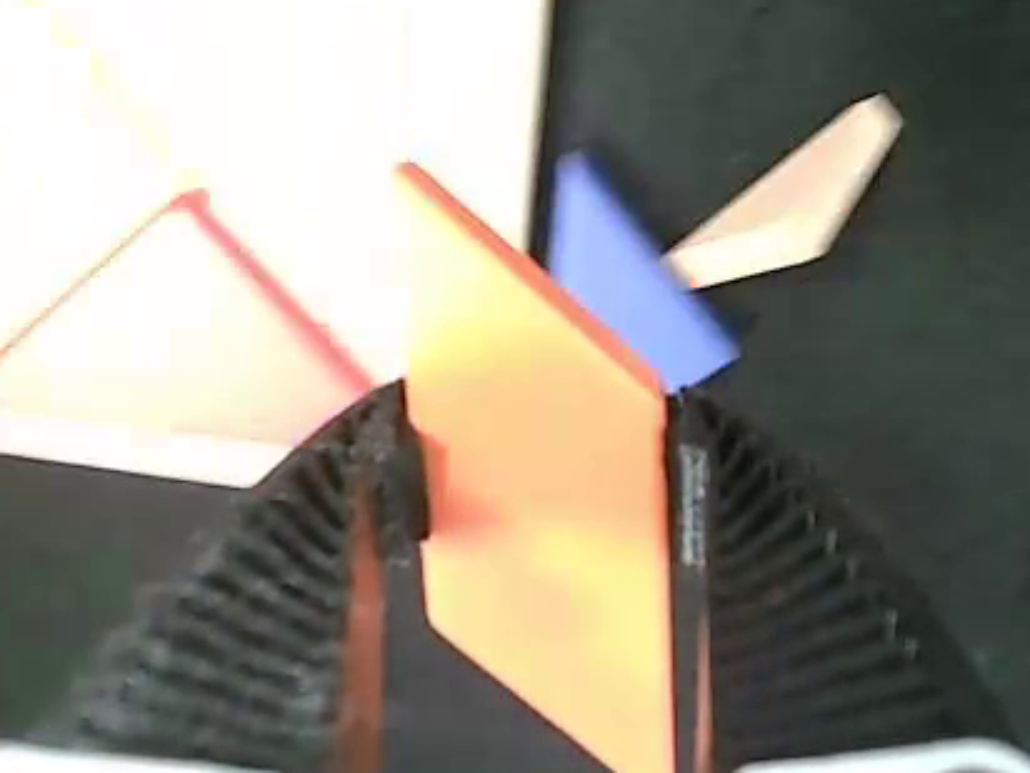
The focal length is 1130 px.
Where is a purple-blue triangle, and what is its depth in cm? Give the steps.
Location: (606, 261)
Edges: (553, 197), (701, 380)
Span in pixels = √((701 − 553)² + (380 − 197)²) = 235 px
True span ≈ 4.4 cm
Distance from the camera = focal length × true span ÷ span in pixels = 1130 × 4.4 ÷ 235 = 21.2 cm
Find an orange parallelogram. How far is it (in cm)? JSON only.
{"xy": [541, 419], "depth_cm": 11.9}
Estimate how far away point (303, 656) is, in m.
0.09
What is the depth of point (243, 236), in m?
0.21
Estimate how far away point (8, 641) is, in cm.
25.2
